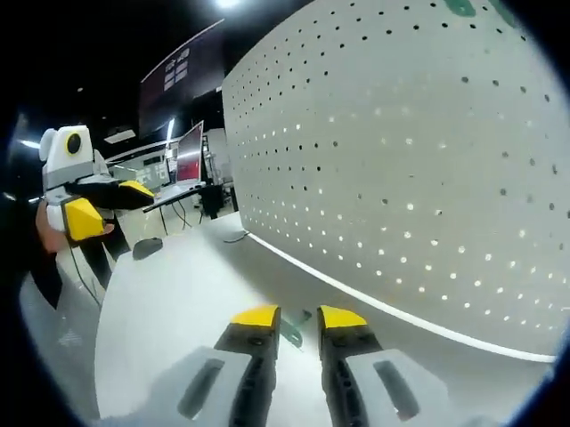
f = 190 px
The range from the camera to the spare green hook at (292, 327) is 16.5cm.
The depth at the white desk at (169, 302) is 21.9cm.
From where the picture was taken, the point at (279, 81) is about 19.7cm away.
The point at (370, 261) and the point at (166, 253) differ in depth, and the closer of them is the point at (370, 261).
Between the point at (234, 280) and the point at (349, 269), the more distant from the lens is the point at (234, 280).
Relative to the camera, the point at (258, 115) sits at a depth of 25.5cm.
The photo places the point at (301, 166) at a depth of 22.1cm.
